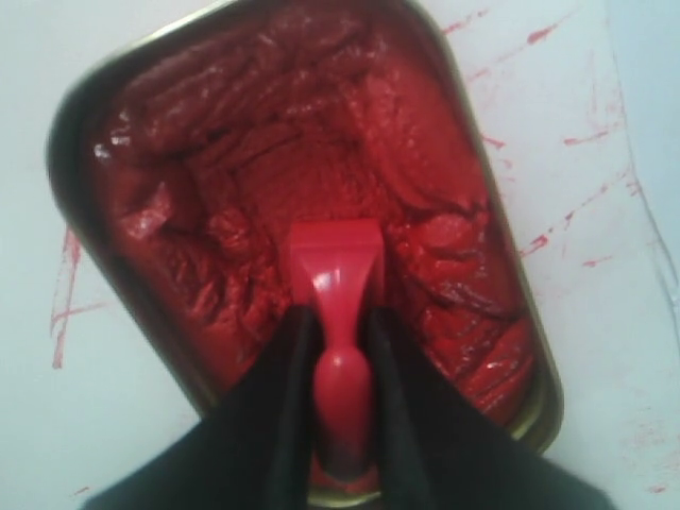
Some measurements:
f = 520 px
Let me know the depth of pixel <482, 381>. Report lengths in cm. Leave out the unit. 13.4
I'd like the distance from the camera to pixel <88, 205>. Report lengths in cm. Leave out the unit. 11.9
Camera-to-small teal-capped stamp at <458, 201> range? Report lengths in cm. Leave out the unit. small teal-capped stamp not found
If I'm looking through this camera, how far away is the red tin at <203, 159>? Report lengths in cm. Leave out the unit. 11.9
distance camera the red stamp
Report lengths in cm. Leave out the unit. 10.8
